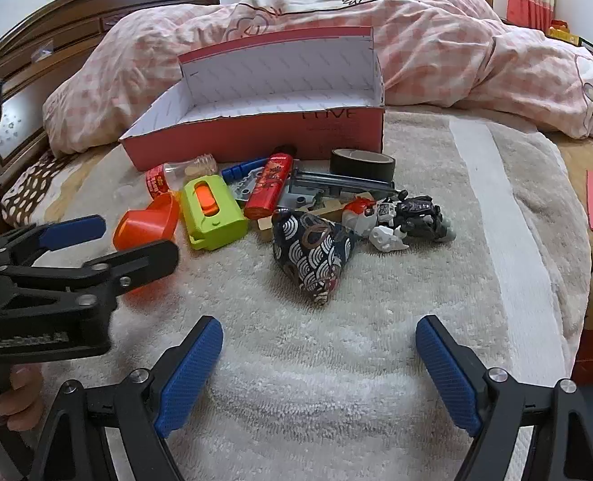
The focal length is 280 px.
Euclidean distance pixel (183, 251) to pixel (279, 253) (m): 0.081
more remote of pixel (554, 217) and the patterned pouch at pixel (313, 251): pixel (554, 217)
camera-to-pixel (116, 354) distance (m): 0.127
viewer distance to pixel (279, 253) (m): 0.134
